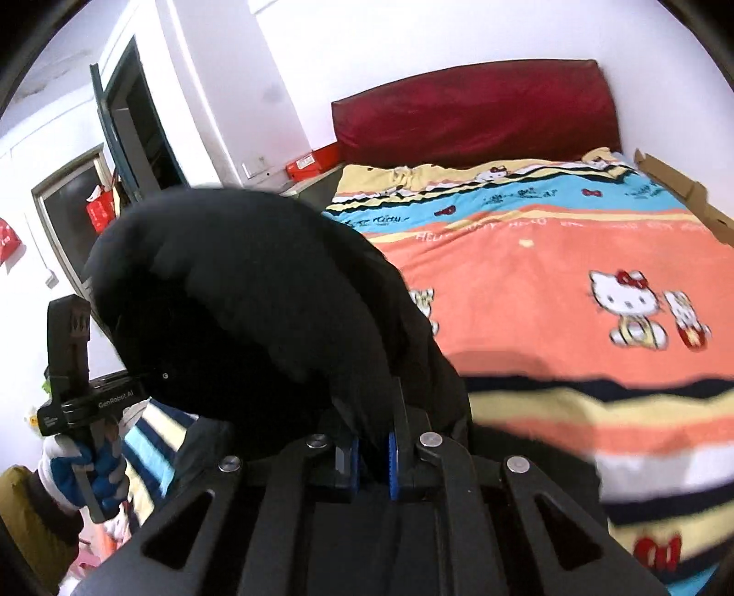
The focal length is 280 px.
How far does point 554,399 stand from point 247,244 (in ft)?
1.175

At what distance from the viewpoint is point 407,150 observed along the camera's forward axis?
3.962 feet

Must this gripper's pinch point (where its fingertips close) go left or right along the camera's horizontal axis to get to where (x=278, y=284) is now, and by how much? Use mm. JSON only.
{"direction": "left", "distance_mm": 27}

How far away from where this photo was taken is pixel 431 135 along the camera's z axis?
1.124 metres

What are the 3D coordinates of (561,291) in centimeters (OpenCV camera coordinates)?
(33.8, -3.5, 42.5)

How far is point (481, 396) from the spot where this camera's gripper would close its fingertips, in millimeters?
263

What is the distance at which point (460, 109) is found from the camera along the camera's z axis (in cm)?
99.6

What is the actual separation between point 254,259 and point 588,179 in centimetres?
111.7

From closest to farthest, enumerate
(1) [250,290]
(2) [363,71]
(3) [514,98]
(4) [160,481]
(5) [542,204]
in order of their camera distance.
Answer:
(1) [250,290], (4) [160,481], (5) [542,204], (3) [514,98], (2) [363,71]

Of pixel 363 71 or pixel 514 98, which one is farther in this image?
pixel 363 71

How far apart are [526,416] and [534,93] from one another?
1.319 metres

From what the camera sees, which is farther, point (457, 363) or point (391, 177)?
point (391, 177)

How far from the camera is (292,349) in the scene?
3.03 inches

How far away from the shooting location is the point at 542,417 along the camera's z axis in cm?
27.6

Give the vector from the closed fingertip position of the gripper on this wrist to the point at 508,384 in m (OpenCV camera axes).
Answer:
(0.178, 0.061, 0.206)

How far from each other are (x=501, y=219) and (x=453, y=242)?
0.167m

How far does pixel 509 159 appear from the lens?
3.446 feet

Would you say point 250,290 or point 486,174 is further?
point 486,174

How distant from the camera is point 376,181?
1.257 m

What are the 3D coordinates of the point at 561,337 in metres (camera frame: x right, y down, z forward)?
(0.284, 0.039, 0.357)

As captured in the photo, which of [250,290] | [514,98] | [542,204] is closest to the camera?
[250,290]

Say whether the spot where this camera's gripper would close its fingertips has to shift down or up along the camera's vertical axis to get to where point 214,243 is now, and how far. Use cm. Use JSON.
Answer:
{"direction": "up", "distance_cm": 5.6}

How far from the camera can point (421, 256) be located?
66.4 cm

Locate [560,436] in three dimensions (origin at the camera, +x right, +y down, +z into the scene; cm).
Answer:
(21.3, 14.2, 24.6)

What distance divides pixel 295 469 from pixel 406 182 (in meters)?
1.271

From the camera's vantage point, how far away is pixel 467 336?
0.430m

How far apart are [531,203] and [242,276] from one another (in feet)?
2.853
